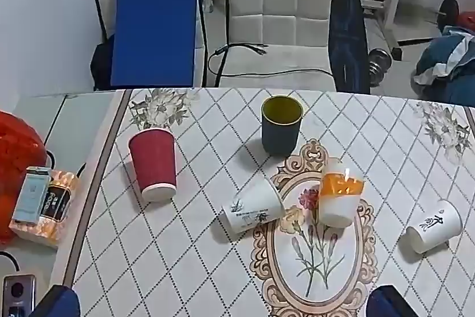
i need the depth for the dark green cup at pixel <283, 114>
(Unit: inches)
~24.3 in

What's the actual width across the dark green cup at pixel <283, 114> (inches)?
~2.6 in

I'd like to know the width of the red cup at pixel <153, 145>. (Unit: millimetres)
~73 mm

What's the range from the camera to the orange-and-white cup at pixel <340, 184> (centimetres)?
~55.1 cm

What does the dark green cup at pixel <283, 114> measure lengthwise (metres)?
~0.113 m

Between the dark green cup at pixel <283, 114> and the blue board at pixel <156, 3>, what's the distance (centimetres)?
~77.9 cm

